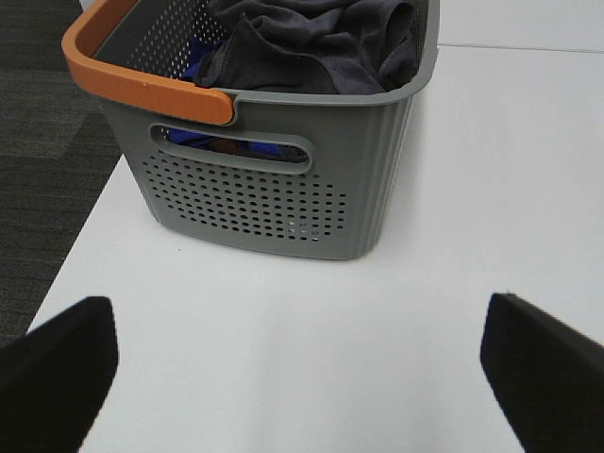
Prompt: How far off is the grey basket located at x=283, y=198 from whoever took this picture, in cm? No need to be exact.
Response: 37 centimetres

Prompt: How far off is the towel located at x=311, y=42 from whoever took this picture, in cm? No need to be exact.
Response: 51 centimetres

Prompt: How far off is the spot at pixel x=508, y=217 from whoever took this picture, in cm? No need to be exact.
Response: 47 centimetres

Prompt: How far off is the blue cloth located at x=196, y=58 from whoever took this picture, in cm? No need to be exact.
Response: 54 centimetres

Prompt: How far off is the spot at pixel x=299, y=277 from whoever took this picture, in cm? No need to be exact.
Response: 43 centimetres

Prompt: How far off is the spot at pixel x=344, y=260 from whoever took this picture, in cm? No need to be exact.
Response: 44 centimetres

